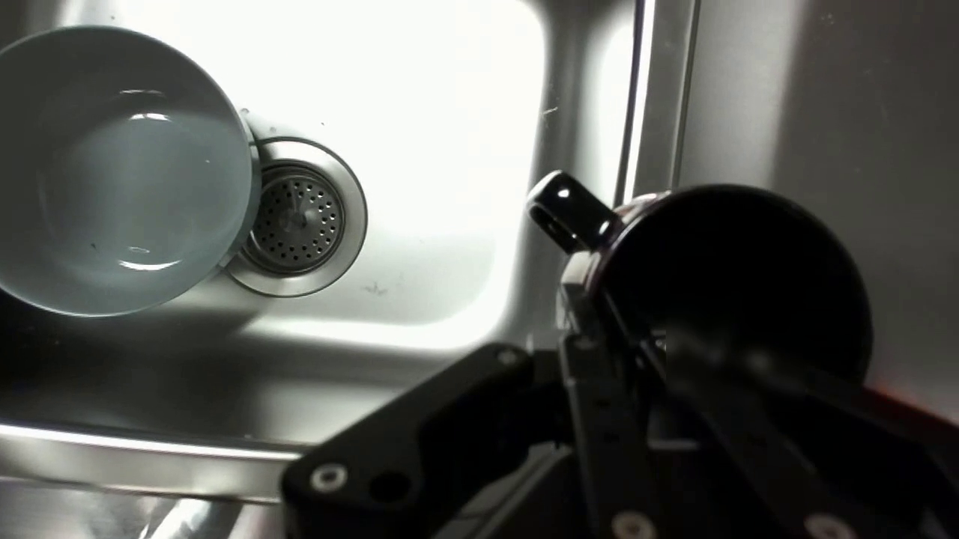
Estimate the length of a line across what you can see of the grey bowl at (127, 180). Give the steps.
Real span ~ 17.7 cm
Edges: (130, 31), (130, 313)
Span in pixels = 313 - 31 = 282 px
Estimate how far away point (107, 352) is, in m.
0.395
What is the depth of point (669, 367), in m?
0.119
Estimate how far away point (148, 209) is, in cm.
40.0
